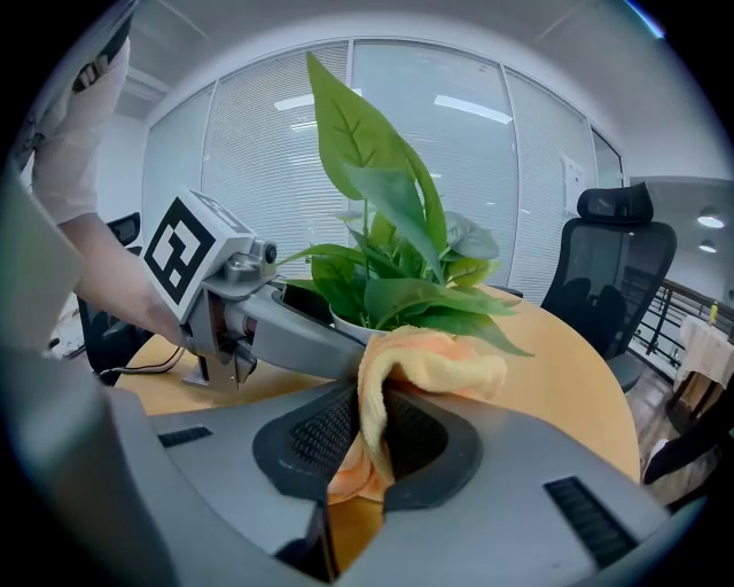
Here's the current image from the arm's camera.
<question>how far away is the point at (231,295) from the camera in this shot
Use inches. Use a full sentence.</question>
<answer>The point at (231,295) has a depth from the camera of 3.5 in.</answer>
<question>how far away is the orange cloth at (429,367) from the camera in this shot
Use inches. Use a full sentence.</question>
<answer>The orange cloth at (429,367) has a depth from the camera of 3.5 in.</answer>
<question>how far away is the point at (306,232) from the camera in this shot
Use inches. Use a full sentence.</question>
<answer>The point at (306,232) has a depth from the camera of 38.4 in.</answer>
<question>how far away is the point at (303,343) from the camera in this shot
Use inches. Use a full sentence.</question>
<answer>The point at (303,343) has a depth from the camera of 3.8 in.</answer>
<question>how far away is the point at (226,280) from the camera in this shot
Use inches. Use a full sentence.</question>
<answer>The point at (226,280) has a depth from the camera of 3.9 in.</answer>
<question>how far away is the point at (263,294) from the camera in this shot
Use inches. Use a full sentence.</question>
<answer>The point at (263,294) has a depth from the camera of 4.5 in.</answer>
